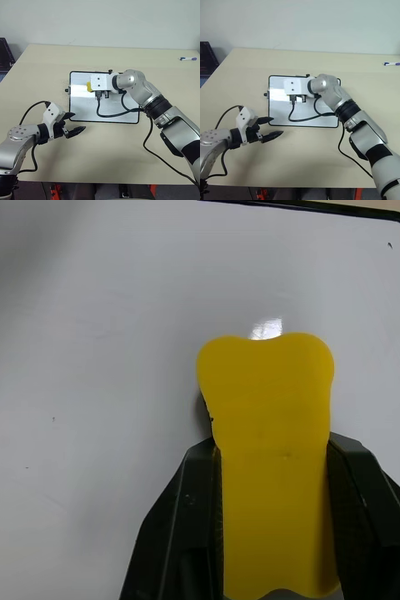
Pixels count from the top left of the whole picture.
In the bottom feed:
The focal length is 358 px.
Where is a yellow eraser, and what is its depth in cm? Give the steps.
Location: (267, 462)
Edge pixels: (263, 338), (277, 588)
Span in pixels = √((277 − 263)² + (588 − 338)²) = 250 px
Actual span ≈ 6.2 cm
Distance from the camera = focal length × actual span / span in pixels = 358 × 6.2 / 250 = 8.9 cm
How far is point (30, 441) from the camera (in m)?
0.102
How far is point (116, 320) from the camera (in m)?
0.111
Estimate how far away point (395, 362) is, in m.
0.116
